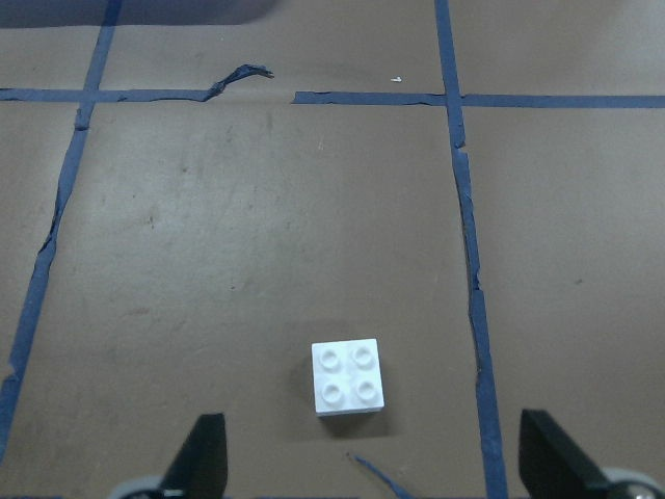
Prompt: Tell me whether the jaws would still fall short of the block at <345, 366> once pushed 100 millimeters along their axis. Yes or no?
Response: no

